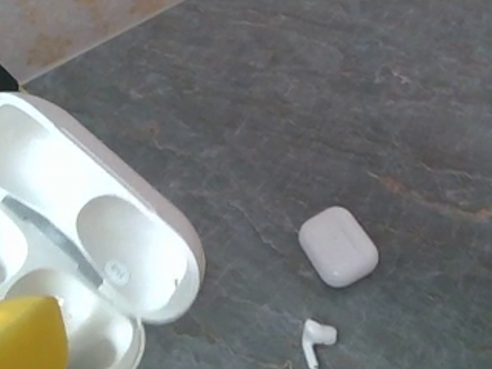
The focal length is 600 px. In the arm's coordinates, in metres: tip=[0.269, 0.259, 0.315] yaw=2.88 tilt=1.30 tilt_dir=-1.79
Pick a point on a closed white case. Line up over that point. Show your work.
Closed white case: at (340, 246)
Going straight down, the gripper lands: below the picture
Offset right in the picture ≈ -0.018 m
Offset up in the picture ≈ 0.203 m
Picture right, in the arm's axes = (cos(yaw), sin(yaw)) = (cos(2.88), sin(2.88)) = (-0.966, 0.259)
Picture up, in the arm's axes = (-sin(yaw), cos(yaw)) = (-0.259, -0.966)
Move = offset right × picture right + offset up × picture up = -0.018 × (-0.966, 0.259) + 0.203 × (-0.259, -0.966) = (-0.035, -0.201) m
Goal = tip + move = (0.269, 0.259) + (-0.035, -0.201) = (0.234, 0.058) m
Length of the move = √((-0.035)² + (-0.201)²) = 0.204 m
Lined up to begin with (within 0.02 m)? 0.204 ≥ 0.02, so no
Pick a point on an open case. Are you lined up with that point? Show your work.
Open case: at (39, 242)
Going straight down, the gripper lands: below the picture
Offset right in the picture ≈ -0.056 m
Offset up in the picture ≈ 0.024 m
Picture right, in the arm's axes = (cos(yaw), sin(yaw)) = (cos(2.88), sin(2.88)) = (-0.966, 0.259)
Picture up, in the arm's axes = (-sin(yaw), cos(yaw)) = (-0.259, -0.966)
Move = offset right × picture right + offset up × picture up = -0.056 × (-0.966, 0.259) + 0.024 × (-0.259, -0.966) = (0.048, -0.038) m
Goal = tip + move = (0.269, 0.259) + (0.048, -0.038) = (0.317, 0.221) m
Length of the move = √(0.048² + (-0.038)²) = 0.061 m
Lined up (within 0.02 m)? 0.061 ≥ 0.02, so no
